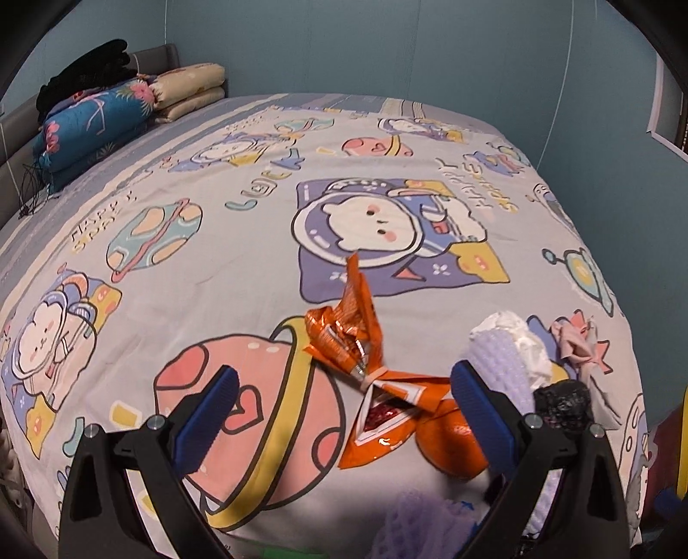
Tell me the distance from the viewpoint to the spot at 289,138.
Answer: Around 55.7 cm.
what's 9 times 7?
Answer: it's 63
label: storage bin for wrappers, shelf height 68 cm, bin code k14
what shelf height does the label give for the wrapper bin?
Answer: the label gives a shelf height of 68 cm.
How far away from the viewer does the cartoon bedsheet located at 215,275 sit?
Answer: Around 26.3 cm.
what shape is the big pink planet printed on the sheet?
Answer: round, with a band across it
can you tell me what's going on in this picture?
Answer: a two-fingered gripper is over a bed with a cartoon space-themed sheet, with a shiny orange wrapper and some crumpled items lying on it.
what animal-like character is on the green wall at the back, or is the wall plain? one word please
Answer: plain
